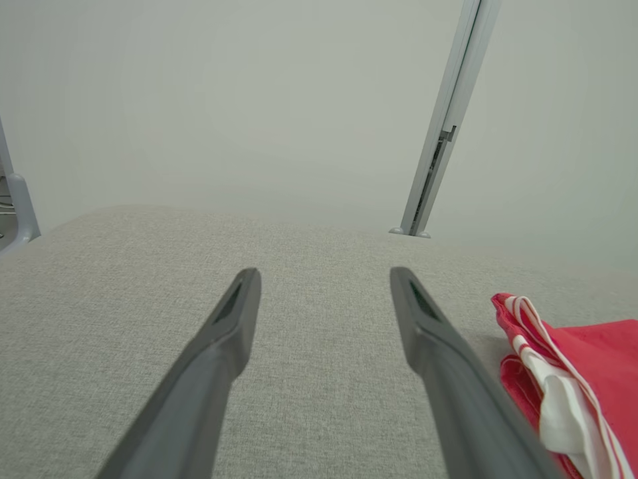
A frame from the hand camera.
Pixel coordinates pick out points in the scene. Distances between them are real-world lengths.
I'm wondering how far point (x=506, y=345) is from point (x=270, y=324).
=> 20.7 cm
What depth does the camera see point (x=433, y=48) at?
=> 67.0 cm
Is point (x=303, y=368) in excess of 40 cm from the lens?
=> No
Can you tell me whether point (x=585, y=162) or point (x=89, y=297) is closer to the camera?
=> Point (x=89, y=297)
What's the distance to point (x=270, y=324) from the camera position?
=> 26.8 cm
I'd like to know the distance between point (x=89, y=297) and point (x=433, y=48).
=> 73.1 cm
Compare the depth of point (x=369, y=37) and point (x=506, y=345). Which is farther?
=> Point (x=369, y=37)
